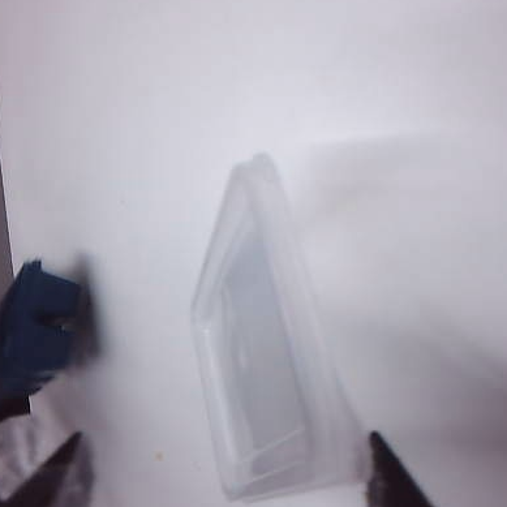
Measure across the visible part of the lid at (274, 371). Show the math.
Actual size ≈ 10.5 cm
Edges: (234, 167), (299, 492)
Size in pixels = √((299 - 234)² + (492 - 167)²) = 331 px
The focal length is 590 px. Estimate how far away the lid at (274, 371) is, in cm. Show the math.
Distance from the camera = focal length × actual size / size in pixels = 590 × 10.5 / 331 = 18.7 cm
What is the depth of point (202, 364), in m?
0.236
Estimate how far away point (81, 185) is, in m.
0.355
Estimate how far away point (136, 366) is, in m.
0.303
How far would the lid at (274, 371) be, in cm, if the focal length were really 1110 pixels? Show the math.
Distance from the camera = focal length × actual size / size in pixels = 1110 × 10.5 / 331 = 35.2 cm
